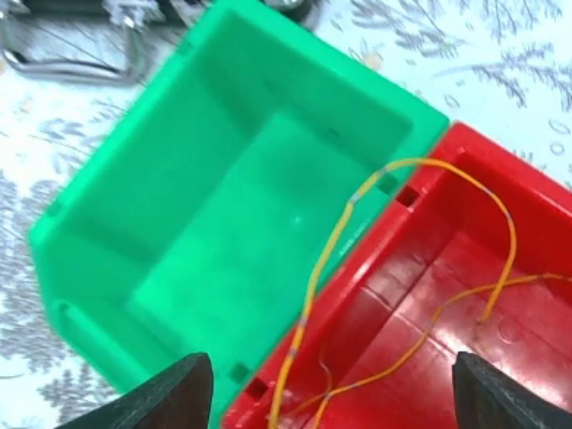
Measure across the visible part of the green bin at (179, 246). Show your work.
Physical span ≈ 17.7 cm
Edges: (105, 375), (330, 45)
Span in the image = √((330 − 105)² + (375 − 45)²) = 399 px
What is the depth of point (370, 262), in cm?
20.7
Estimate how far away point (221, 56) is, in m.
0.256
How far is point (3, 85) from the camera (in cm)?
36.9
